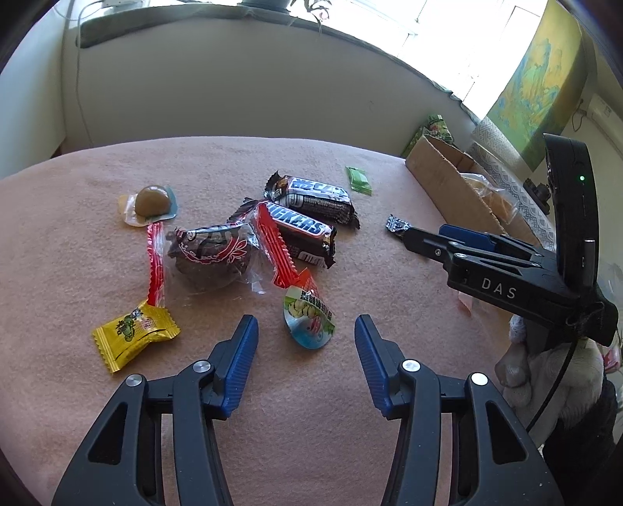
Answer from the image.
(1) For the spot at (288, 449) and the spot at (223, 115), which is farther from the camera?
Solution: the spot at (223, 115)
(2) For the spot at (239, 436) and the spot at (467, 220), which is farther from the camera?
Solution: the spot at (467, 220)
(3) For the spot at (313, 413) and the spot at (354, 277), which is farther from the camera?
Solution: the spot at (354, 277)
(4) The spot at (305, 445) is how far from the camera?
Solution: 93 mm
(5) How far is it from the spot at (239, 436) over to the spot at (467, 220)?
Solution: 298 mm
